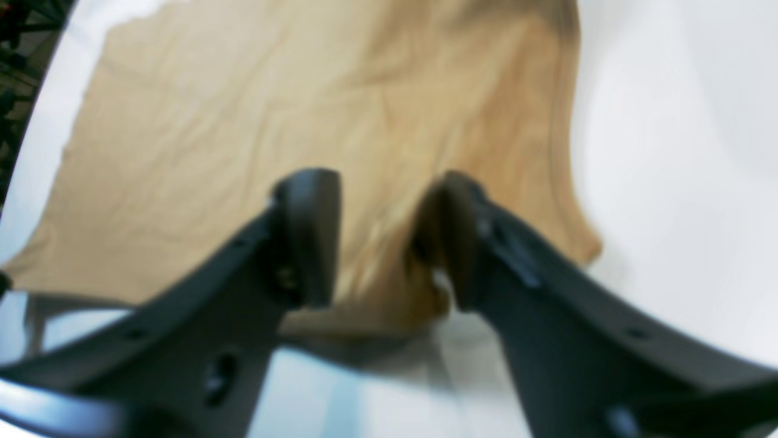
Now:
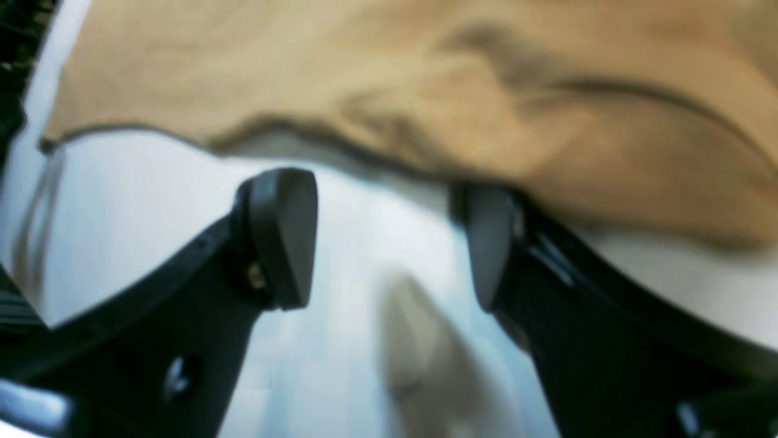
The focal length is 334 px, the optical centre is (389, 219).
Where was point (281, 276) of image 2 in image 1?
on the gripper
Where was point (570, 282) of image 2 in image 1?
on the gripper
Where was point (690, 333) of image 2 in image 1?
on the gripper
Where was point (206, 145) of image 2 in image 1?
hidden
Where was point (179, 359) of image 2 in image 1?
on the gripper
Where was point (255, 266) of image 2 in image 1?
on the gripper
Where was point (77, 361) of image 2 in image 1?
on the gripper
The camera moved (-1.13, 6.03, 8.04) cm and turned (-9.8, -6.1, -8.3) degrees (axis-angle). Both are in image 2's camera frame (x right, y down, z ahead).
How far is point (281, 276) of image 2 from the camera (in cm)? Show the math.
Match in image 1: it moves with the camera, so can't triangulate
Depth by eye: about 8.5 cm
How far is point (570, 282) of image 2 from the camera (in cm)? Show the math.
Match in image 1: it moves with the camera, so can't triangulate
Depth by eye: about 6.6 cm
